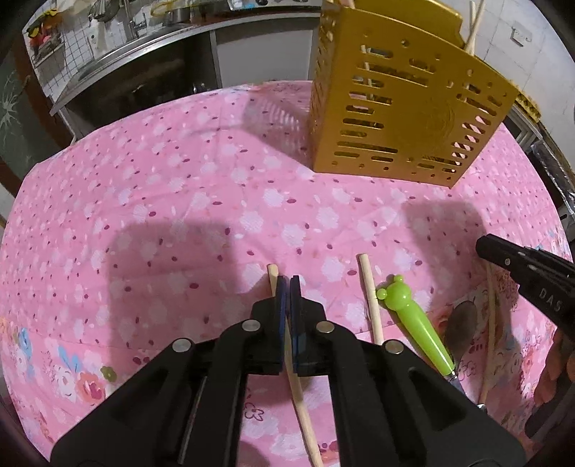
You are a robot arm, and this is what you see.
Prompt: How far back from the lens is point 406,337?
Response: That's 4.6 inches.

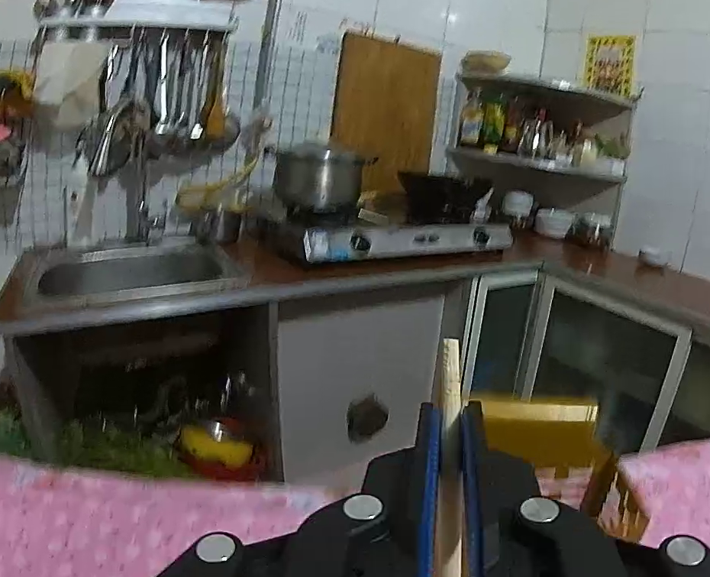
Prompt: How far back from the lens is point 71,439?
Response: That's 38.8 inches.

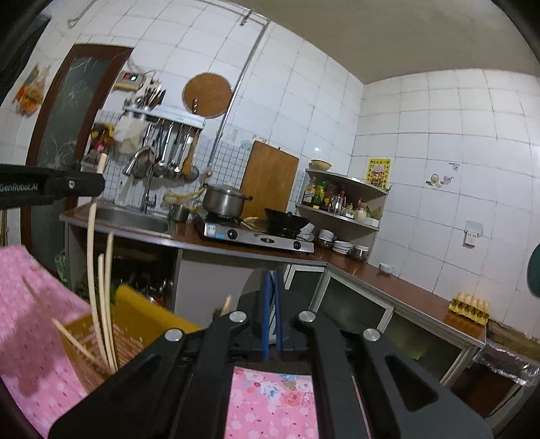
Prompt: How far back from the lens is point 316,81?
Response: That's 64.0 inches.

